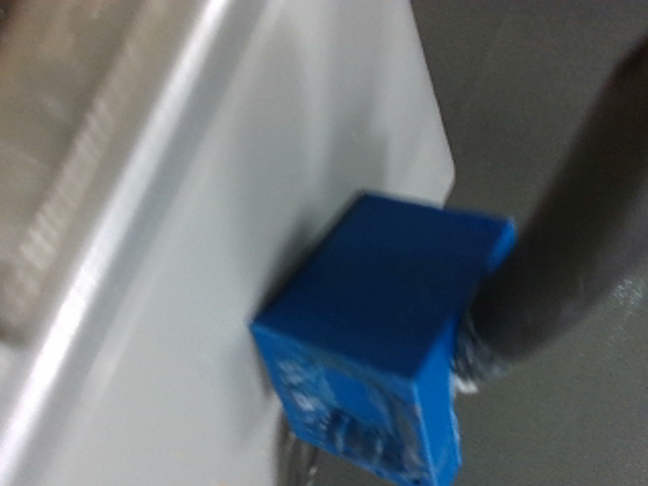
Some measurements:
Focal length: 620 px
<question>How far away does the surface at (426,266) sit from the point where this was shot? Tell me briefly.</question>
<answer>The distance between the lens and the surface at (426,266) is 13.4 centimetres.</answer>
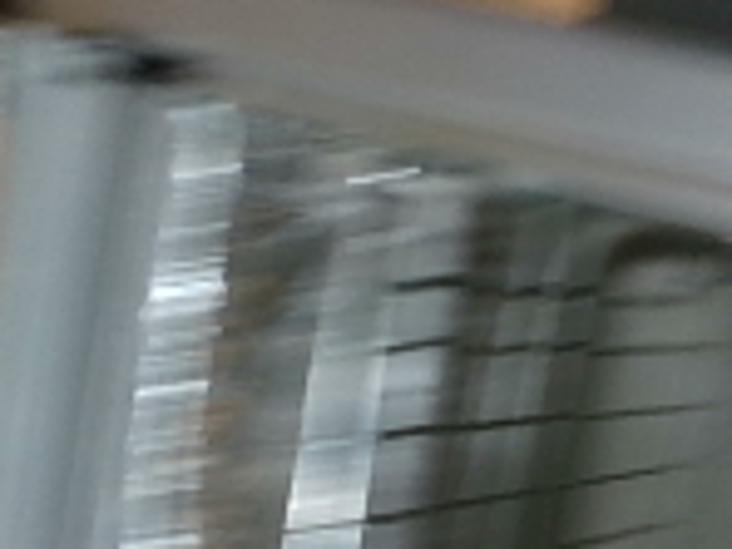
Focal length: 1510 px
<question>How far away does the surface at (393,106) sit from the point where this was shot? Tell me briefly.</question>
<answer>The distance between the lens and the surface at (393,106) is 26.9 centimetres.</answer>
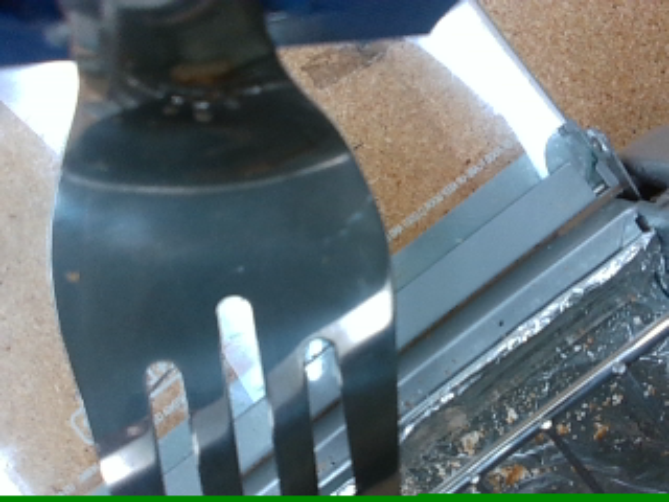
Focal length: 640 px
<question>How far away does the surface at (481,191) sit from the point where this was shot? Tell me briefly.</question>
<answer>The distance between the lens and the surface at (481,191) is 18.8 centimetres.</answer>
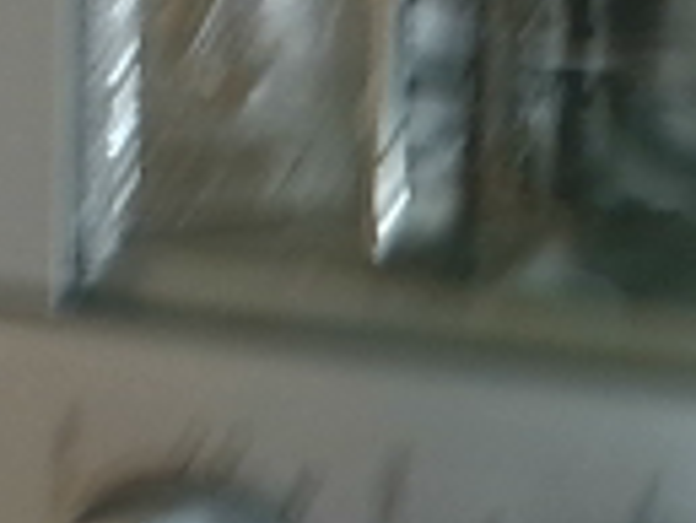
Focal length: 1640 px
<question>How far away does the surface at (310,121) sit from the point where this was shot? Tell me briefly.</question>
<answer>The distance between the lens and the surface at (310,121) is 22.5 centimetres.</answer>
